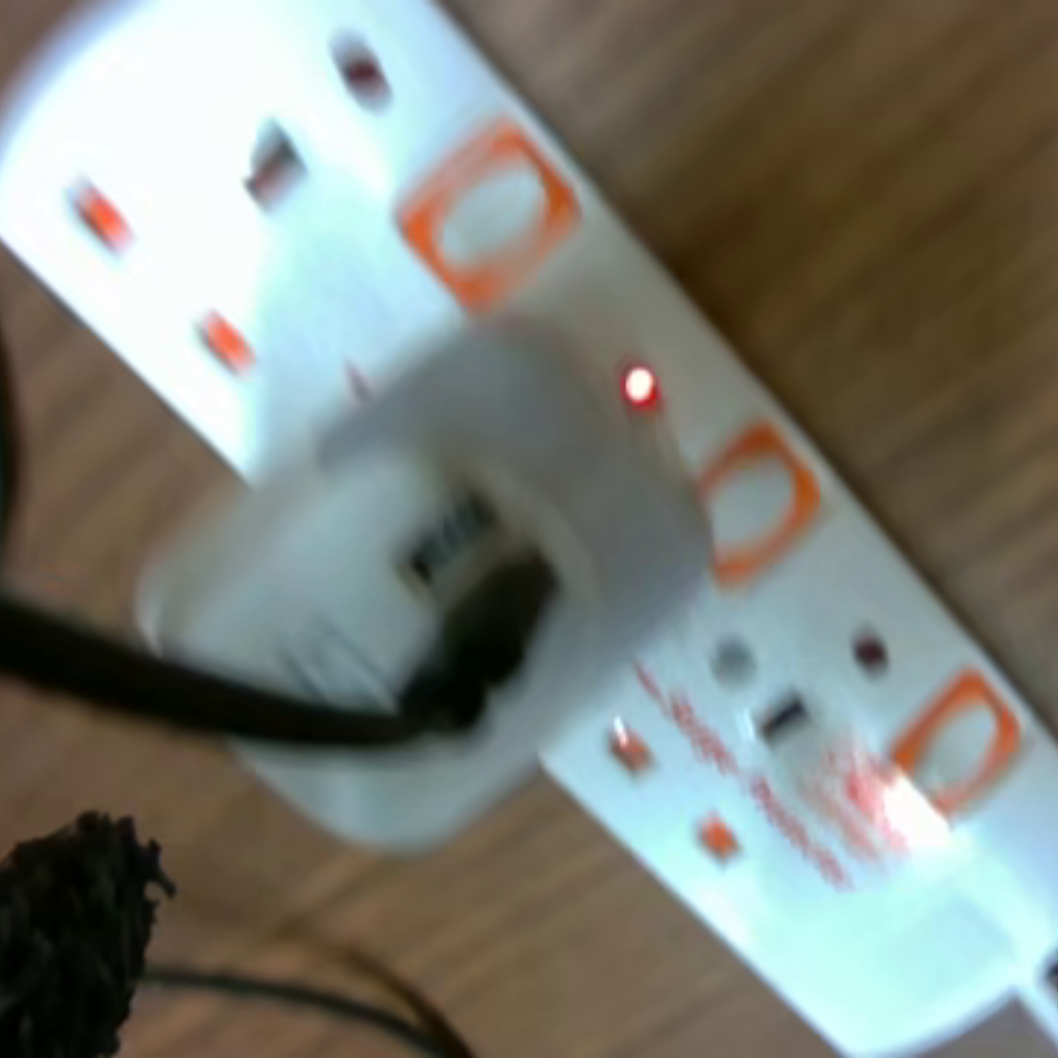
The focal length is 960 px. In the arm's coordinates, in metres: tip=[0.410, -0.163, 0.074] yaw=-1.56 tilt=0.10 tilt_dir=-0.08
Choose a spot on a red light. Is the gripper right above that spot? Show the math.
Red light: pixel (642, 380)
Where the gripper would land: (621, 646)
Error right in the image ≈ 0.002 m
Error up in the image ≈ 0.039 m
Image right, in the arm's axes = (cos(yaw), sin(yaw)) = (cos(-1.56), sin(-1.56)) = (0.011, -1.000)
Image up, in the arm's axes = (-sin(yaw), cos(yaw)) = (1.000, 0.011)
Move = error right * image right + error up * image up = 0.002 * (0.011, -1.000) + 0.039 * (1.000, 0.011) = (0.039, -0.002) m
Goal = tip + move = (0.410, -0.163) + (0.039, -0.002) = (0.449, -0.165) m
Distance to move = sqrt(0.039^2 + (-0.002)^2) = 0.039 m
Lined up (within 0.02 m)? 0.039 >= 0.02, so no
